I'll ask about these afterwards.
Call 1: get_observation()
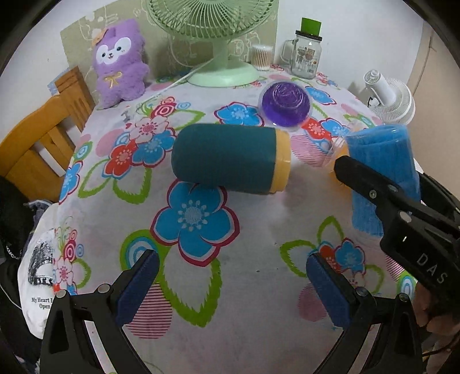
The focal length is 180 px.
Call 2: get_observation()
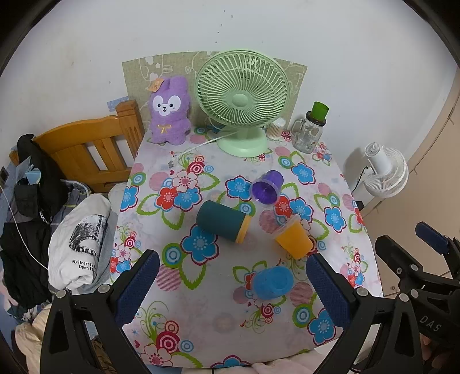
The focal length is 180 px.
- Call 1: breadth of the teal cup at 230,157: 6.4cm
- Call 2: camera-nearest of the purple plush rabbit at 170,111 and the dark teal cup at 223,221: the dark teal cup
